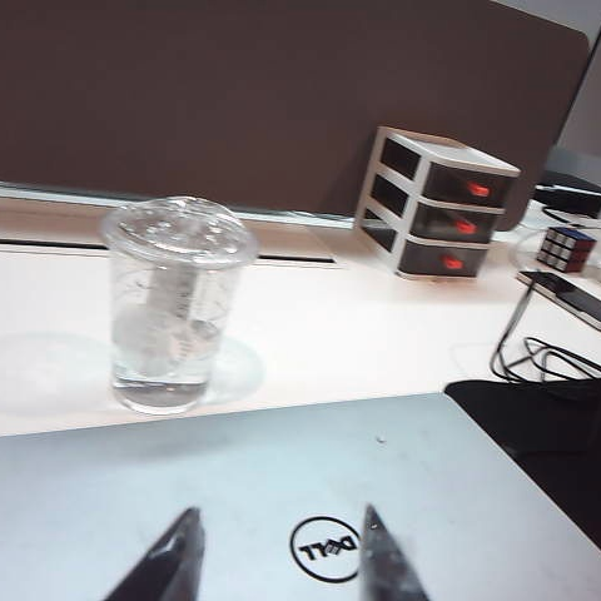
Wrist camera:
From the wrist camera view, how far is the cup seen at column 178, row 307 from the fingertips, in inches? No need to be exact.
About 10 in
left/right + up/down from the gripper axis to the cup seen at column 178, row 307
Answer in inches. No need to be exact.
Left by 3 in; down by 3 in
